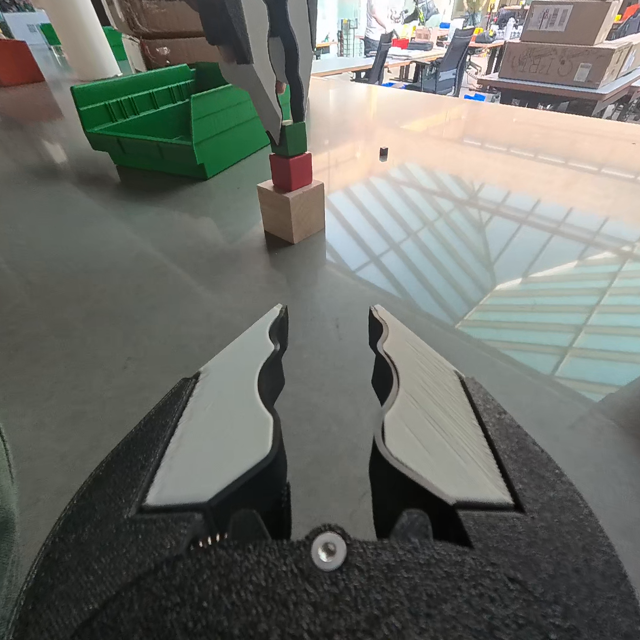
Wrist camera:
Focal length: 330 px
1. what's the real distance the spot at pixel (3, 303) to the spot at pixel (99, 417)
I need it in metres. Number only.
0.184
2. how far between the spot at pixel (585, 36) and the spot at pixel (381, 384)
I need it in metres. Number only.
2.773
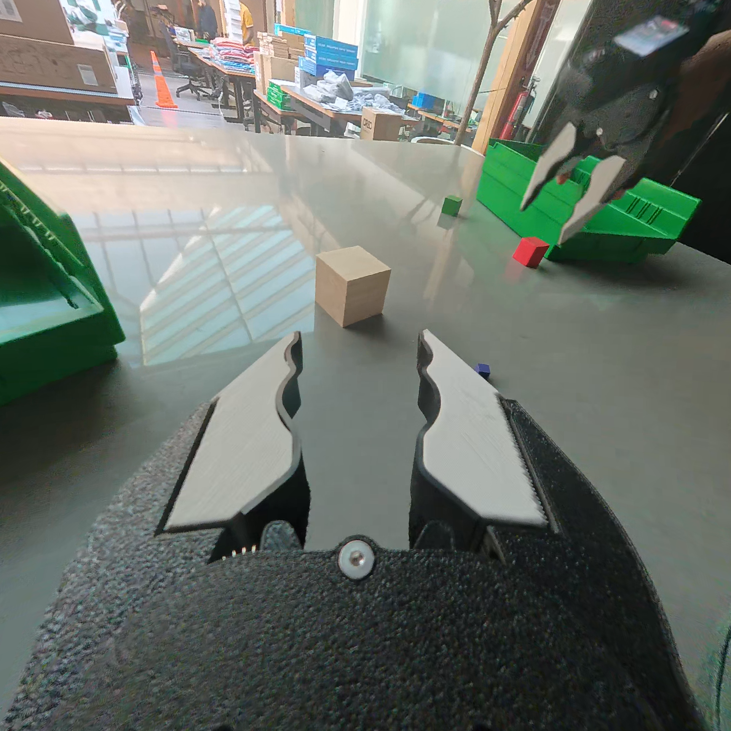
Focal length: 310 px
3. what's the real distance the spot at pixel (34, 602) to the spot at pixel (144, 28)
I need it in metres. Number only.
7.882
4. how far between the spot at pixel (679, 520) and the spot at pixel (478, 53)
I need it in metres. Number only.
5.583
